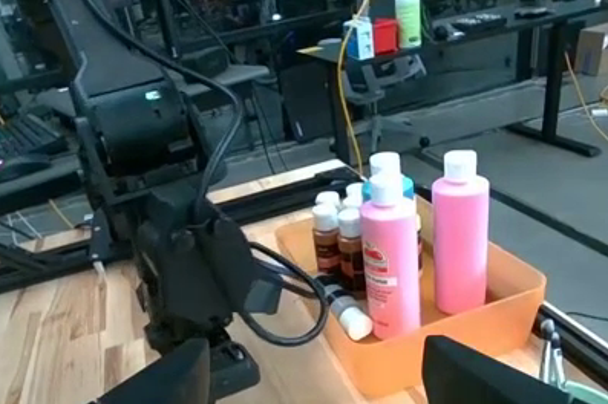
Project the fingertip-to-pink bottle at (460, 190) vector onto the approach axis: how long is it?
Around 34.2cm forward.

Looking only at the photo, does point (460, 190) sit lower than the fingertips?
No.

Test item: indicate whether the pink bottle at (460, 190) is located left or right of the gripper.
That's right.

